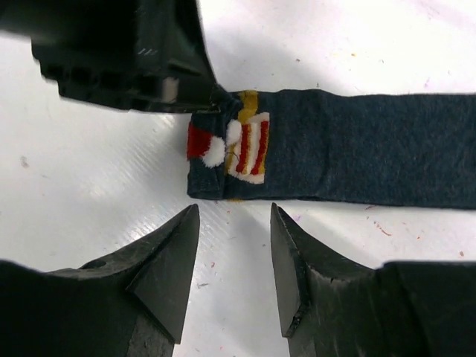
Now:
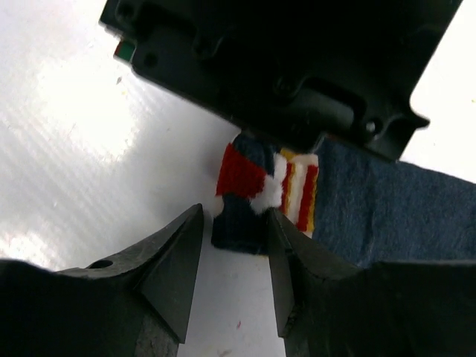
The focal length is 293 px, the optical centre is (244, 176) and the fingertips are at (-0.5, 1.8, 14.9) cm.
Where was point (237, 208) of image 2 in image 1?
[195, 165]
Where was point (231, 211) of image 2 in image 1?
[193, 168]
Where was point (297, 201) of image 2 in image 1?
[255, 152]
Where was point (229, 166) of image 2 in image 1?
[189, 138]
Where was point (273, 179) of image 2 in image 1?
[225, 139]
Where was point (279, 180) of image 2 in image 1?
[233, 139]
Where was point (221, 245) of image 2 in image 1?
[193, 194]
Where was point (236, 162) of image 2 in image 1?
[191, 133]
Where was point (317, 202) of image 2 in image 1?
[268, 149]
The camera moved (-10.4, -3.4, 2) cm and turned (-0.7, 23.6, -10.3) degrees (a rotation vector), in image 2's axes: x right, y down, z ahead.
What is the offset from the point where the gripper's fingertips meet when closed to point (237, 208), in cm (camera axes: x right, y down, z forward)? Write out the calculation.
In image 1: (195, 165)
Lens distortion: small
Corrected for the turn = (195, 165) rotated by (0.7, -23.6, 10.3) degrees = (58, 137)
Shift in x = 58 - 237 = -179 px
Pixels from centre = 58 - 244 = -186 px
Depth = (focal length * move right - pixels from centre * move ahead) / shift = (293 * (-10.4) - (-186) * 2) / (-179) = (-3047.2 - (-372)) / (-179) = -2675.2 / (-179) = 14.9 cm
Right of the camera = (x - centre x) * depth / focal length = (237 - 244) * 14.9 / 293 = -0.4 cm
Down from the camera = (y - centre y) * depth / focal length = (208 - 176) * 14.9 / 293 = 1.6 cm
From the fingertips = (right, down, depth) - fingertips = (-0.4, 1.6, 14.9) - (-0.5, 1.8, 14.9) = (0.1, -0.2, 0.0) cm
Between the fingers? yes
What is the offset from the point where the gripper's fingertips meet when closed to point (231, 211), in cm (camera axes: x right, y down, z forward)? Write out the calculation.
In image 1: (193, 168)
Lens distortion: small
Corrected for the turn = (193, 168) rotated by (0.7, -23.6, 10.3) degrees = (54, 140)
Shift in x = 54 - 231 = -177 px
Pixels from centre = 54 - 244 = -190 px
Depth = (focal length * move right - pixels from centre * move ahead) / shift = (293 * (-10.4) - (-190) * 2) / (-177) = (-3047.2 - (-380)) / (-177) = -2667.2 / (-177) = 15.1 cm
Right of the camera = (x - centre x) * depth / focal length = (231 - 244) * 15.1 / 293 = -0.7 cm
Down from the camera = (y - centre y) * depth / focal length = (211 - 176) * 15.1 / 293 = 1.8 cm
From the fingertips = (right, down, depth) - fingertips = (-0.7, 1.8, 15.1) - (-0.5, 1.8, 14.9) = (-0.2, 0.0, 0.2) cm
Between the fingers? yes
